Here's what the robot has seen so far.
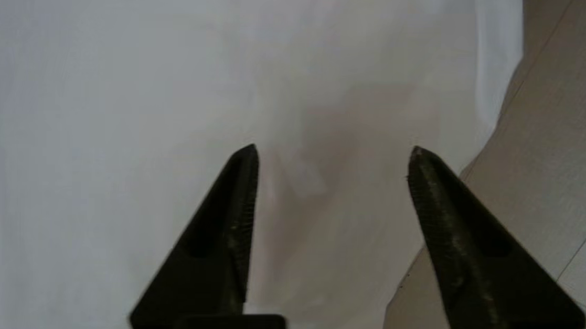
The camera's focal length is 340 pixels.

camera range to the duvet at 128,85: 17.0 centimeters
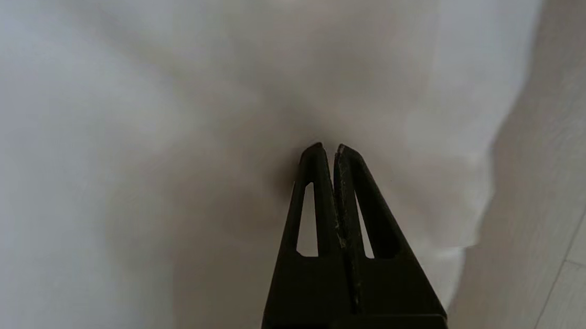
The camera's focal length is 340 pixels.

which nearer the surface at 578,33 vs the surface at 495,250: the surface at 578,33
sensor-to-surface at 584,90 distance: 46.8 centimeters
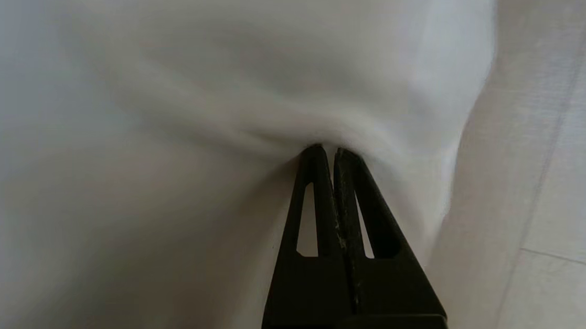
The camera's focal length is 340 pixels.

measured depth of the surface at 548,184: 48.7 centimeters
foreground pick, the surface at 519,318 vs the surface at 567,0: the surface at 567,0
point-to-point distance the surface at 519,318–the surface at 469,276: 10.7 centimeters
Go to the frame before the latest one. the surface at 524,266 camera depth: 54.8 centimeters
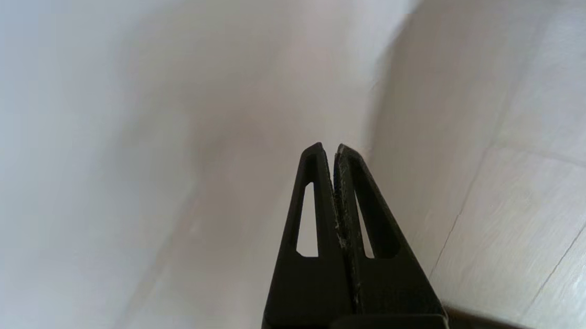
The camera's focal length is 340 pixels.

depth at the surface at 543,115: 55.3 centimeters
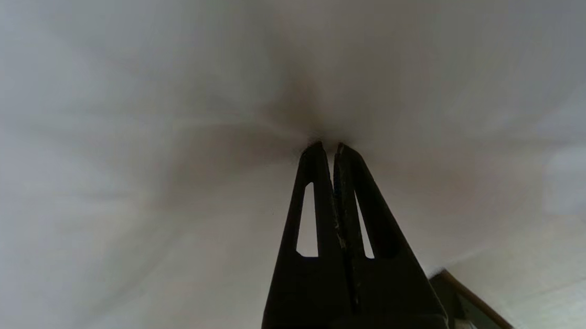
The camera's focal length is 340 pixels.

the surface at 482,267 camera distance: 68.7 centimeters
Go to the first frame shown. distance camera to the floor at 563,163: 52.9 centimeters
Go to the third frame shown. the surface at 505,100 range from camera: 47.6 centimeters
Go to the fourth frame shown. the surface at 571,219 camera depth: 60.0 centimeters
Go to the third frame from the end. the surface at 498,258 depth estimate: 52.9 centimeters
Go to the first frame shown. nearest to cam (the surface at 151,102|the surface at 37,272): the surface at 151,102
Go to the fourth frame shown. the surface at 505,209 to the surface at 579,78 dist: 25.7 centimeters
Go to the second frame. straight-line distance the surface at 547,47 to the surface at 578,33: 3.8 centimeters
